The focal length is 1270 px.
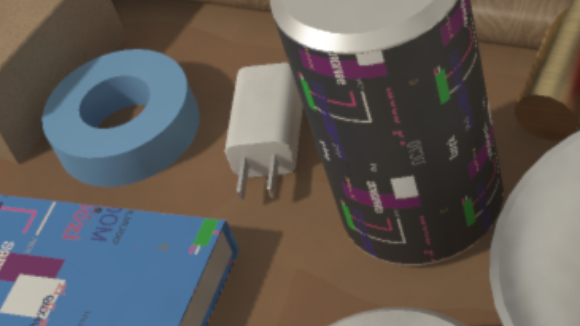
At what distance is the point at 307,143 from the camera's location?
1.790ft

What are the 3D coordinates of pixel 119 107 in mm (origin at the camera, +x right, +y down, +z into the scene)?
(-77, -25, 587)

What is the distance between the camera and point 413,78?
0.412 metres

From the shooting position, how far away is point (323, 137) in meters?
0.449

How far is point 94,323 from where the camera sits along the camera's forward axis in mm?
482

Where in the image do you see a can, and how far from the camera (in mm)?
[393, 86], 413 mm

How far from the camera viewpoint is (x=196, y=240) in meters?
0.497

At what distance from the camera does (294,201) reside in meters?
0.526

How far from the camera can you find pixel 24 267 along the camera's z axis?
509 millimetres

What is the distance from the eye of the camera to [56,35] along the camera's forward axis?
1.898ft

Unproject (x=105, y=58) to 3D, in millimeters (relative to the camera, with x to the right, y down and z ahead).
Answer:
(-83, -47, 584)
